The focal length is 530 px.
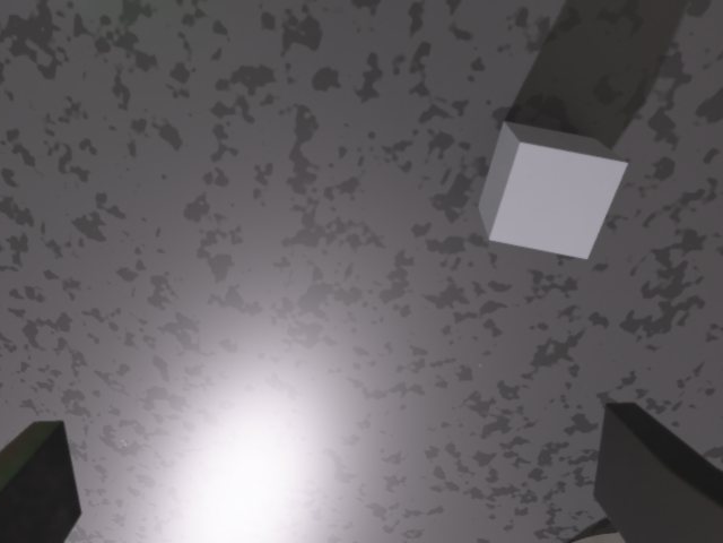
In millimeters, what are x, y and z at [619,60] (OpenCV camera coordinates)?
(82, -67, 171)

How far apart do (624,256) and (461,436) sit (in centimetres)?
10.7

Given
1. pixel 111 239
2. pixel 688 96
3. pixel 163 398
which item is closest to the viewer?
pixel 688 96

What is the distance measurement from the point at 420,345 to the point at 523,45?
120 mm

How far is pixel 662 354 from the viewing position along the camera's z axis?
0.713 ft

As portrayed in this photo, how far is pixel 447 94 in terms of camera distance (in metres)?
0.179

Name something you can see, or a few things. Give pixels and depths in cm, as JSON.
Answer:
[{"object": "cube", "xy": [549, 189], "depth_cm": 15.9}]

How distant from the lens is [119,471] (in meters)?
0.278

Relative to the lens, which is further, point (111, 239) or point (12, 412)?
point (12, 412)

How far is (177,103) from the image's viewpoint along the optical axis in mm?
188

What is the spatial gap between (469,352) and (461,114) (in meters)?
0.098

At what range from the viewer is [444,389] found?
0.235m

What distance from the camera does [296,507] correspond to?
10.94 inches

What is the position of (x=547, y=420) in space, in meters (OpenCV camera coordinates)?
(0.082, 0.066, 0.237)

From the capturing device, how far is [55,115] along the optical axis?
0.194 metres

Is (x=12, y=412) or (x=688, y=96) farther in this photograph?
(x=12, y=412)

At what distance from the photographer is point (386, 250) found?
8.15 inches

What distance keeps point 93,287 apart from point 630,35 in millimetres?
224
